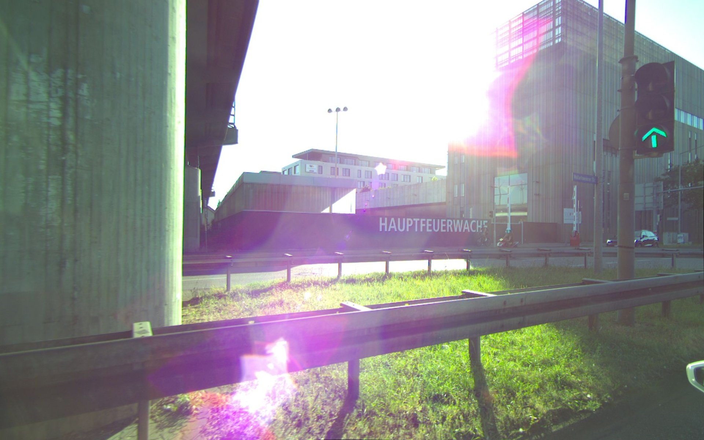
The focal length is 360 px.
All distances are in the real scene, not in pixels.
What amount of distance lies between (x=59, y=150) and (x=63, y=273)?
737mm

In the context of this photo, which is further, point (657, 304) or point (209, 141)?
point (209, 141)

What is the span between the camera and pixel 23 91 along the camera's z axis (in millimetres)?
2167

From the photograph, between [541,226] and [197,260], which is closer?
[197,260]

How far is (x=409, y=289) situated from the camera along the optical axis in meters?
7.02

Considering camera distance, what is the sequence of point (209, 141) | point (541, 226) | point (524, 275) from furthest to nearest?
point (541, 226) → point (209, 141) → point (524, 275)

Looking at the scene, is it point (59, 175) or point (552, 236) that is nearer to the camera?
point (59, 175)

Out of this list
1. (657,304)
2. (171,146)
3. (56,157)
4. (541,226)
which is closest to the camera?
(56,157)

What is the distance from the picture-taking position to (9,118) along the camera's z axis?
2.13 metres

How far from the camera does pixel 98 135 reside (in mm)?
2366

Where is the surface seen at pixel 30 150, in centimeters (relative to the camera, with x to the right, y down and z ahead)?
(-198, -42, 221)

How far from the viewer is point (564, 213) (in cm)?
4053

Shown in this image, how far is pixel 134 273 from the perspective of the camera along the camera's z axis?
2508 millimetres

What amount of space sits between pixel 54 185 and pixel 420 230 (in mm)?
28755

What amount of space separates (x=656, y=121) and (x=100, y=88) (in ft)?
20.1

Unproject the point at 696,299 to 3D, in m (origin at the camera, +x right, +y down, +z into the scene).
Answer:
(5.63, 1.22, 5.95)

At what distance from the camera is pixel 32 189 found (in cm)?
219

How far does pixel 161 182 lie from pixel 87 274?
78cm

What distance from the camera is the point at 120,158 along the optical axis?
246 cm

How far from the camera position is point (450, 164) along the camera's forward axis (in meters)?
54.3

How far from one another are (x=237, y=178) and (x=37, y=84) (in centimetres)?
2372

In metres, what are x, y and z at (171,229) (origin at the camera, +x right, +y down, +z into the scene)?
(-1.48, 0.05, 2.92)

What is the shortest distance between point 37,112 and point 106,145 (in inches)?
15.2
